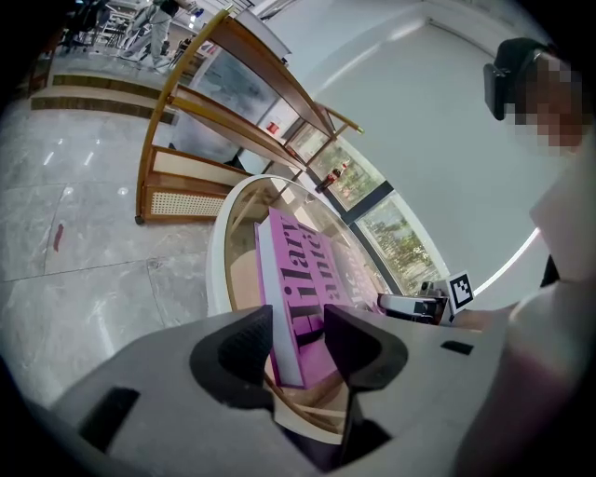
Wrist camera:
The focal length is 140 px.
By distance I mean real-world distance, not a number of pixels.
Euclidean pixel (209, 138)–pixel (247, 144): 70.6 centimeters
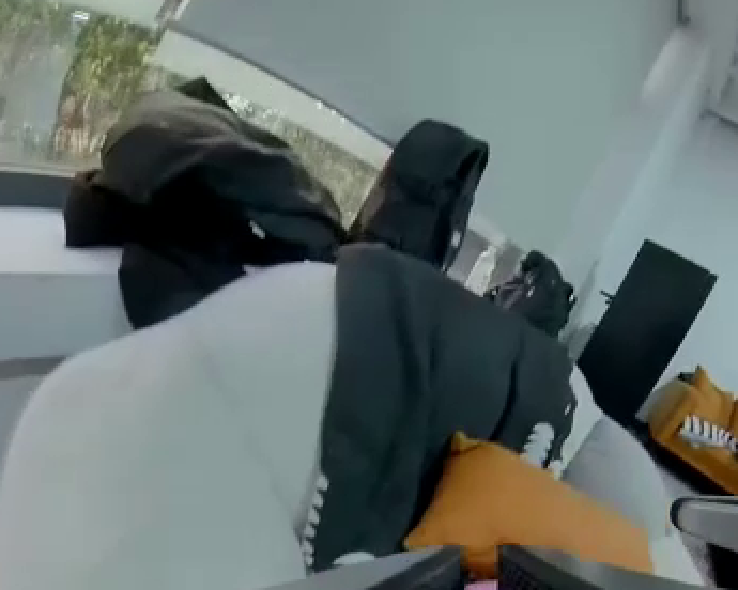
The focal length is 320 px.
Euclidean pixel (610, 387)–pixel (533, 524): 150.5 centimeters
